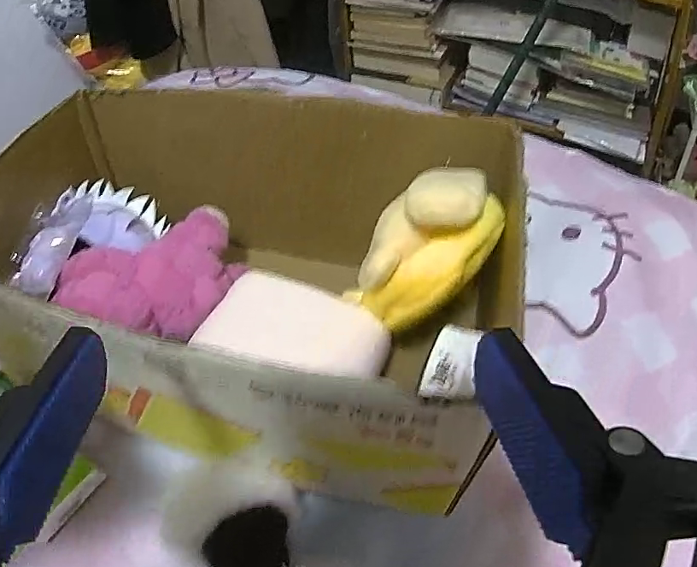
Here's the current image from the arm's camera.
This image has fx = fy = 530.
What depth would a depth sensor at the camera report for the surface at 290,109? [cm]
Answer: 24.7 cm
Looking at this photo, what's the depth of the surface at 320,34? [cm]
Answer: 106.5 cm
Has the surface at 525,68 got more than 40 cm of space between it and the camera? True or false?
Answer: true
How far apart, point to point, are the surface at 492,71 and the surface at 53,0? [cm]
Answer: 93.8 cm
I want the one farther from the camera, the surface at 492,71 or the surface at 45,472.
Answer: the surface at 492,71
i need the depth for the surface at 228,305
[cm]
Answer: 23.8 cm
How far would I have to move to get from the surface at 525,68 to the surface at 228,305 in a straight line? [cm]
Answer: 91.0 cm
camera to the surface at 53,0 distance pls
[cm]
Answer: 87.3 cm
